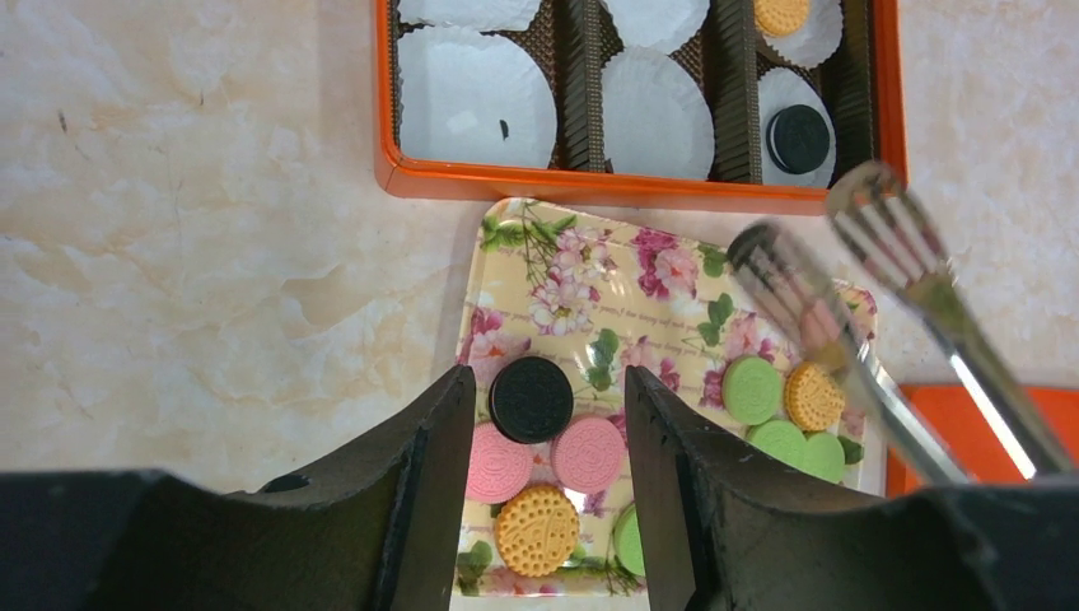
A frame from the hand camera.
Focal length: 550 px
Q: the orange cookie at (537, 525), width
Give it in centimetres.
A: About 5 cm
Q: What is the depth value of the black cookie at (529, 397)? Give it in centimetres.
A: About 30 cm
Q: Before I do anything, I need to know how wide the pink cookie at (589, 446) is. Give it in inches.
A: About 2 in
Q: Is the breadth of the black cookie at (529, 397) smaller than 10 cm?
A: Yep
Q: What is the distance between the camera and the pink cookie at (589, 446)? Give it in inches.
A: About 12 in
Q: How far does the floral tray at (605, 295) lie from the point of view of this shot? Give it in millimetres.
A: About 330 mm
